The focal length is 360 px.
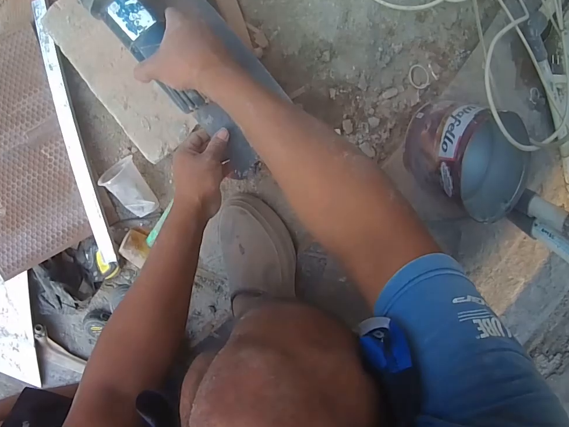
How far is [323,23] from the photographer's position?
0.49 m

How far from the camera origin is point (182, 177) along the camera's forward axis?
0.41 meters

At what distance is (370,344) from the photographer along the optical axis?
0.752 ft

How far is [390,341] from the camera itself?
0.22 m

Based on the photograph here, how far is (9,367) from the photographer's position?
61.9 cm

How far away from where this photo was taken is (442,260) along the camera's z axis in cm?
25.9

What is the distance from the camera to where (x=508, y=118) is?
39.8 centimetres

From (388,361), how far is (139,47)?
0.39 metres

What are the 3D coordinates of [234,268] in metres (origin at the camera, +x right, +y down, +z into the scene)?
(-0.076, 0.085, 0.548)

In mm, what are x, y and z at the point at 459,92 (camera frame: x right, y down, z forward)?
(308, -190, 530)

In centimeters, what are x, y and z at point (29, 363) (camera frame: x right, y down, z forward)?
(-54.9, 36.2, 60.8)

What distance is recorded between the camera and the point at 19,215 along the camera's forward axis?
0.48 metres

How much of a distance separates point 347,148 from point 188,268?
22.1 centimetres

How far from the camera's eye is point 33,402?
29.6 cm
